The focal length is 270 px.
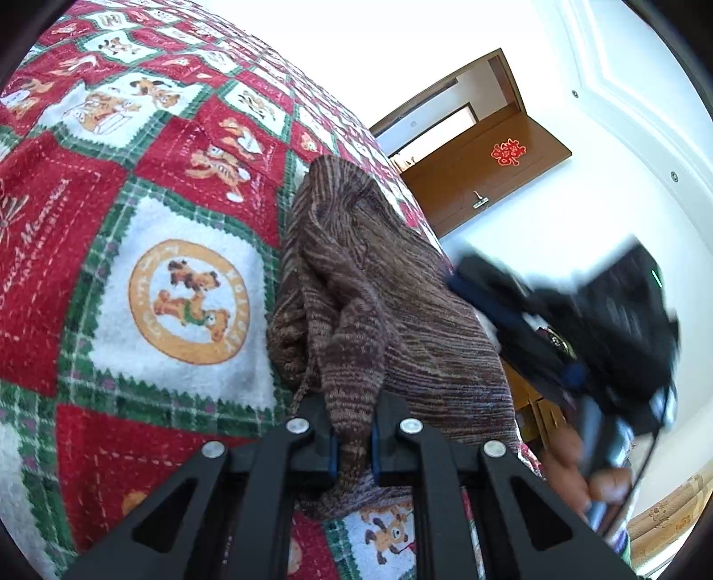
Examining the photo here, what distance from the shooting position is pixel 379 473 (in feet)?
0.212

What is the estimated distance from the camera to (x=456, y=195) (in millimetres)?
2234

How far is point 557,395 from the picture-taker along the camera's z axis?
0.135 metres

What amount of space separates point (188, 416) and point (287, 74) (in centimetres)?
74.4

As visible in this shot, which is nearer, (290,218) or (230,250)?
(230,250)

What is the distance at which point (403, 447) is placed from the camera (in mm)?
72

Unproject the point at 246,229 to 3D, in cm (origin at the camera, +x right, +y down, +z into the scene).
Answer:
(-5.3, -3.9, 13.2)

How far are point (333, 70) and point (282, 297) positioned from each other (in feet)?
7.219

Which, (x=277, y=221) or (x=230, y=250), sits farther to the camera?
(x=277, y=221)

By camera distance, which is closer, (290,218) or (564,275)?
(290,218)

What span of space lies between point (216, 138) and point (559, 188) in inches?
102.72

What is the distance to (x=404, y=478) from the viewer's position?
6.5 centimetres

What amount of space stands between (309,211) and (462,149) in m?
2.863

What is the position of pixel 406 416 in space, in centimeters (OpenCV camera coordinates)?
(1.9, 3.8, 8.6)

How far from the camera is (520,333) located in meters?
0.148

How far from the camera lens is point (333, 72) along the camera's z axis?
148.4 cm

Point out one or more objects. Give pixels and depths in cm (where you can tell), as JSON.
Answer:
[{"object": "brown striped knit garment", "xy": [392, 285]}, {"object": "brown wooden door", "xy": [490, 169], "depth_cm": 204.0}]

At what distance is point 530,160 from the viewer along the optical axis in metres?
1.792
